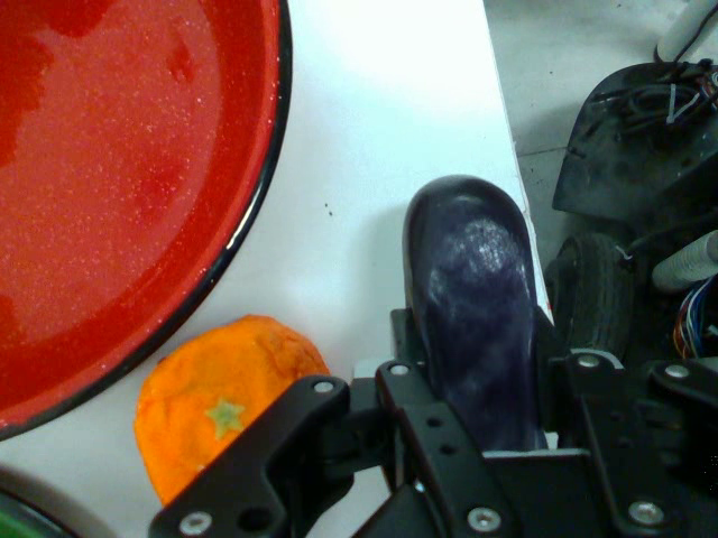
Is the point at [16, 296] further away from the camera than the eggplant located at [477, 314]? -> yes
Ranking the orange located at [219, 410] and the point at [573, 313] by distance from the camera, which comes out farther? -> the point at [573, 313]
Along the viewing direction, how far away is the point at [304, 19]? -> Roughly 24.6 cm from the viewpoint.
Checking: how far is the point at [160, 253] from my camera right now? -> Its depth is about 23.3 cm.
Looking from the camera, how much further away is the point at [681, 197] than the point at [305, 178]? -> It's 37.7 cm deeper.
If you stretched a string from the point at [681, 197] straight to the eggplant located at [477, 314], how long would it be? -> Roughly 52.1 cm in a straight line.
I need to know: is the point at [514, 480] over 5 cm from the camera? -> yes
